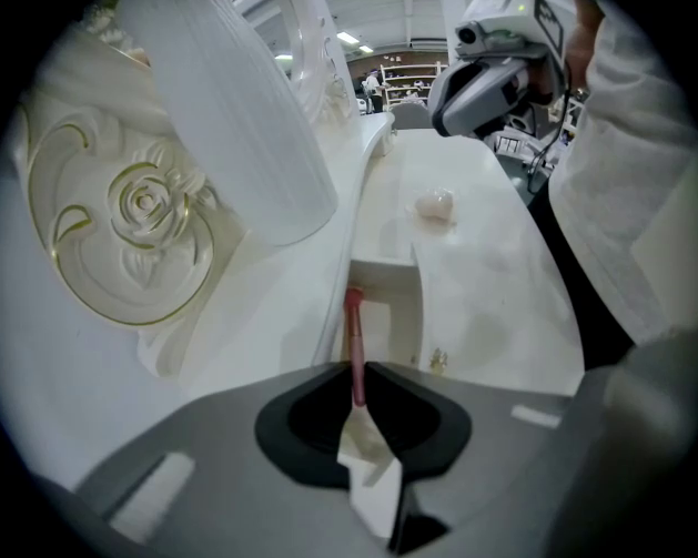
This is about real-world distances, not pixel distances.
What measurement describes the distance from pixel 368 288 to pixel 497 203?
28.9 cm

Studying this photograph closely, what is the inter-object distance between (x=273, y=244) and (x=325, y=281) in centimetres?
6.9

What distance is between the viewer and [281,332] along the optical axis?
106mm

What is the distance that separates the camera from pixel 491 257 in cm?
18.3

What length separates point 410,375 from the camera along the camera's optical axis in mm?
80

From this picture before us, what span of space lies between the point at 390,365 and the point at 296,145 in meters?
0.16

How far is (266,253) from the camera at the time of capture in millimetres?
148

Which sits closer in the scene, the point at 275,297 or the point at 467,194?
the point at 275,297

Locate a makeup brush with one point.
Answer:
(355, 326)

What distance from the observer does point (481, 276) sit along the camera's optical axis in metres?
0.18

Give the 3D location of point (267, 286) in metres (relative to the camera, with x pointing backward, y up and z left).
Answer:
(-0.128, -0.006, 0.066)

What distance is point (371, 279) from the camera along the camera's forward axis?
160 mm

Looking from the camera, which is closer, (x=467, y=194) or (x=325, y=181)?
(x=325, y=181)

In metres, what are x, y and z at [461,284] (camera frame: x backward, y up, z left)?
(-0.179, -0.007, -0.135)

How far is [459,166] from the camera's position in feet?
0.97

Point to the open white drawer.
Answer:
(392,294)

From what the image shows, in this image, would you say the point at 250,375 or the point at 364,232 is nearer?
the point at 250,375

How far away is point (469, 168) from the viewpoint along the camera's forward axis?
289 millimetres

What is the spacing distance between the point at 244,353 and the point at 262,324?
0.03 metres
